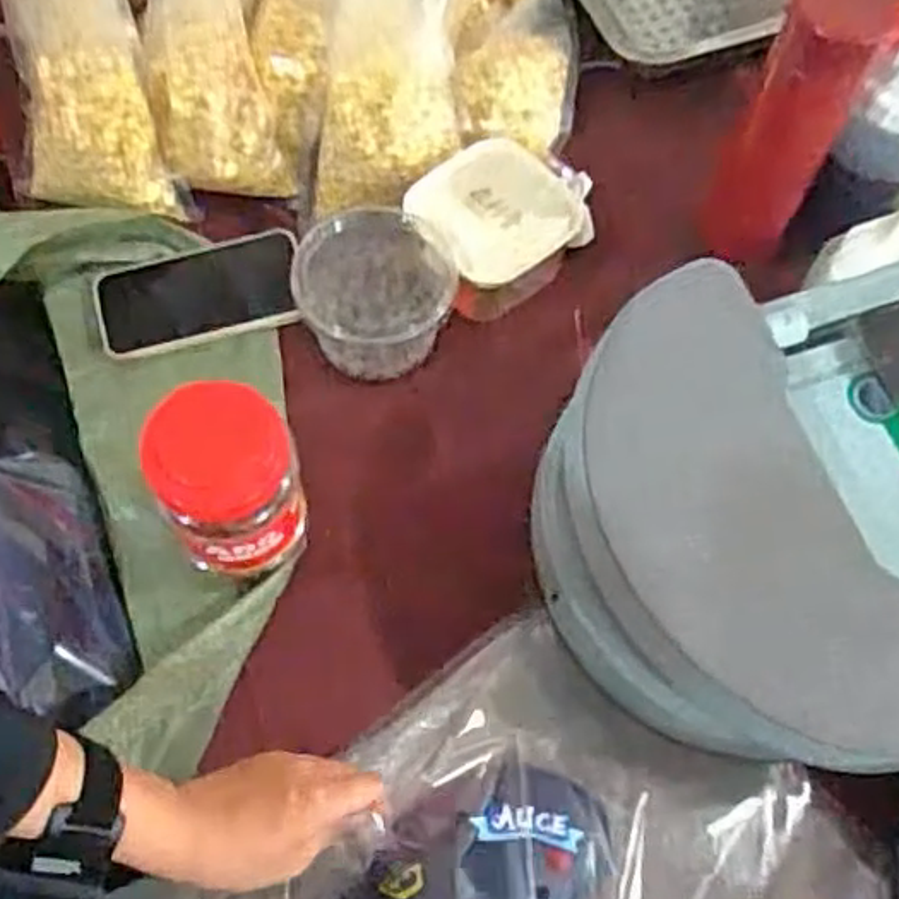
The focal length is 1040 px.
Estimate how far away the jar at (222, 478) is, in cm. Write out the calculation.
Edge pixels: (224, 379), (224, 576)
Actual span ≈ 12.8 cm
Apparent span = 576 - 379 = 197 px
Distance from the camera = focal length * actual span / apparent span = 1040 * 12.8 / 197 = 67.6 cm
